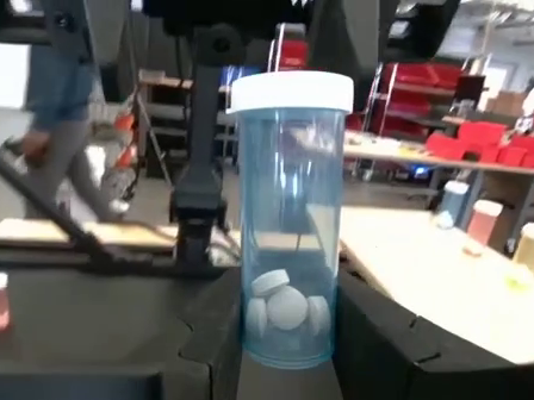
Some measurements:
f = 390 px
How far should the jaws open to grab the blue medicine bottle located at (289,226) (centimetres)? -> ~2.3 cm
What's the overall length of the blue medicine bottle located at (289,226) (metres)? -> ~0.065 m
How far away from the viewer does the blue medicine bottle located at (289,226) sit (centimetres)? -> ~8.6 cm
